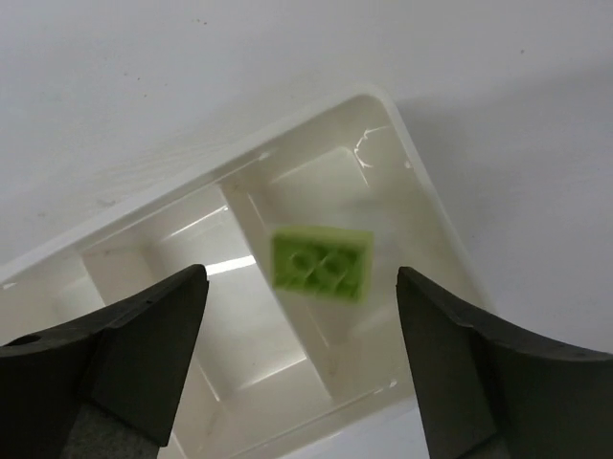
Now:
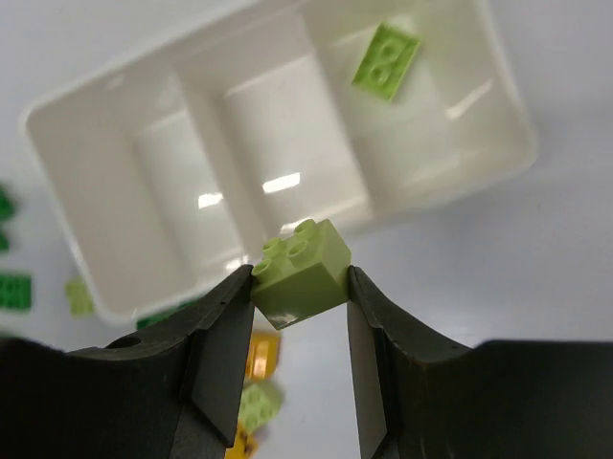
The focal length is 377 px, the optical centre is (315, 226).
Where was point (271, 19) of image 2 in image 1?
[186, 198]
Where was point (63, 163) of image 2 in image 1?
out of view
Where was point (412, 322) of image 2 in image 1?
on the gripper
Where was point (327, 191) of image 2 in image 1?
[280, 342]
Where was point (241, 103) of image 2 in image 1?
[173, 254]
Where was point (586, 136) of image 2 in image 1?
[552, 256]
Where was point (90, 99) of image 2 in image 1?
out of view
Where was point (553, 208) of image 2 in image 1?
hidden
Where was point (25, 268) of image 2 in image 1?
out of view
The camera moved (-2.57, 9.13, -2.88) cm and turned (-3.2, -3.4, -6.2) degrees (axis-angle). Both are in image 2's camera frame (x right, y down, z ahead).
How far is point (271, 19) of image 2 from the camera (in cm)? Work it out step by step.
Match in image 1: (186, 198)
Lens distortion: small
Corrected for the turn = (186, 198) rotated by (3.2, 3.4, 6.2) degrees = (215, 165)
Disparity in y = 165 − 19 = 146 px
Pixels from centre = 165 − 226 = -61 px
Depth = (focal length × move down − pixels from centre × move ahead) ÷ disparity = (377 × 9.13 − (-61) × (-2.88)) ÷ 146 = (3442.01 − 175.68) ÷ 146 = 3266.33 ÷ 146 = 22.4 cm
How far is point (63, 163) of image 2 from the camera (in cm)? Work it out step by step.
Match in image 1: out of view, so can't triangulate
Estimated depth ≈ 23.4 cm
